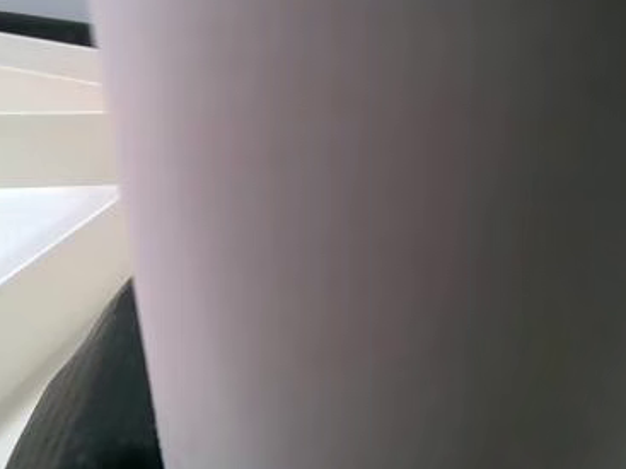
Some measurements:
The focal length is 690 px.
When you look at this picture and think about how far things are from the camera, which would you say is nearer, the surface at [341, 316] or the surface at [12, 295]? the surface at [341, 316]
Please tell me the depth of the surface at [127, 422] as seen from the camera. Roughly is fine. Spell it out. six centimetres
Tell me how far into the scene the surface at [442, 236] sits, measured from the camera. Roughly is fine. Spell it out. five centimetres
Compute the depth of the surface at [389, 256] in camera coordinates. Roughly is fine. Spell it out. five centimetres
Quick one: depth of the surface at [191, 104]? Roughly is fine. Spell it out. five centimetres
